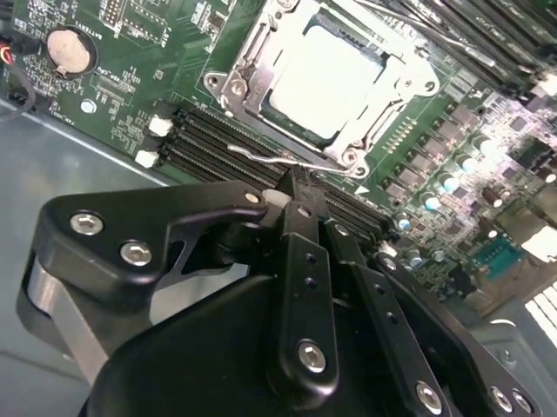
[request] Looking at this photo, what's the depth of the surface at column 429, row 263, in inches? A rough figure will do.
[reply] 9 in
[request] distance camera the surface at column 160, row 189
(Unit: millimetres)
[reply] 92 mm
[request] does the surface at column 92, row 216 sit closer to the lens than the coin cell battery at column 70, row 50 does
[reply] yes
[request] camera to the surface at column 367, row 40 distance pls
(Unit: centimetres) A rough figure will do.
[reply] 16 cm
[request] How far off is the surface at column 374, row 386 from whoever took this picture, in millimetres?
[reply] 70 mm
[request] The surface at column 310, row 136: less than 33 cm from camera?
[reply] yes
